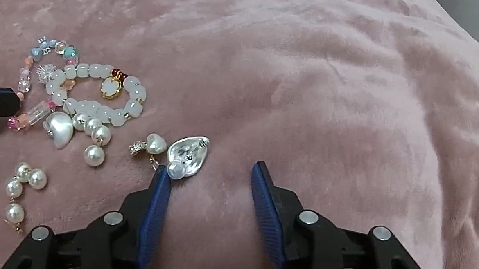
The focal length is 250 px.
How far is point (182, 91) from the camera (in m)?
0.148
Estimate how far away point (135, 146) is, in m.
0.128
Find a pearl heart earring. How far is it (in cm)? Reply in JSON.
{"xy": [152, 145], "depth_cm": 12.5}
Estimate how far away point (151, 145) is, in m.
0.125
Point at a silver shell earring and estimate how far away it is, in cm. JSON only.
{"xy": [188, 155], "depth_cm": 12.3}
